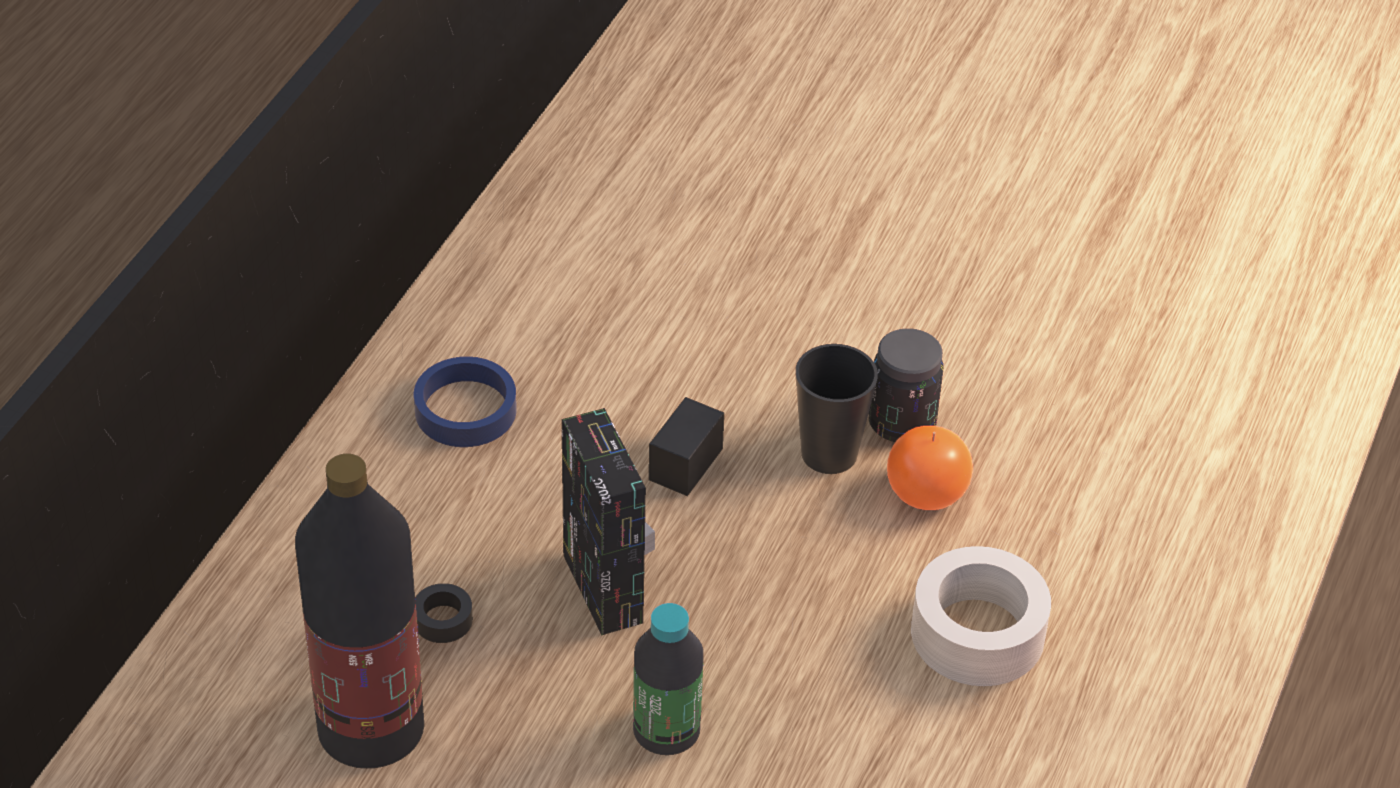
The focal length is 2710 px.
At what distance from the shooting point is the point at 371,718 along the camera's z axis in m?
2.158

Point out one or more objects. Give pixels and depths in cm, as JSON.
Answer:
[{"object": "cup", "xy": [833, 405], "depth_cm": 237.0}]

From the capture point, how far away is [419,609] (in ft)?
7.544

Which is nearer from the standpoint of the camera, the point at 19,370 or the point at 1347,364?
the point at 1347,364

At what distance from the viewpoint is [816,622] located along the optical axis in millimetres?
2326

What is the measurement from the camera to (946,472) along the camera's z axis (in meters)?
2.373

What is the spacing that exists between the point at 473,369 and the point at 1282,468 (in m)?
0.746

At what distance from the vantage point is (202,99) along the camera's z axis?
421.3 cm

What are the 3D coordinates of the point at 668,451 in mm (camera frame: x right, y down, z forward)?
(-28, 51, 2396)

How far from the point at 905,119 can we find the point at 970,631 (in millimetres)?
725

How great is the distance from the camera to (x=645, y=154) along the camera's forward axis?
2.753 m

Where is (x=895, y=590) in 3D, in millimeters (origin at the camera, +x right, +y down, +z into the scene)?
(170, 171, 2353)

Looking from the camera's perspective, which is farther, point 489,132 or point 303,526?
point 489,132

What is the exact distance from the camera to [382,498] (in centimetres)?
205.5

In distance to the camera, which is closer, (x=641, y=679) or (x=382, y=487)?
(x=641, y=679)

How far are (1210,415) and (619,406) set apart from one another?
0.548 m

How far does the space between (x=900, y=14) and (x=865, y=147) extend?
0.748 feet

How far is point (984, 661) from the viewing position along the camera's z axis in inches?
88.91
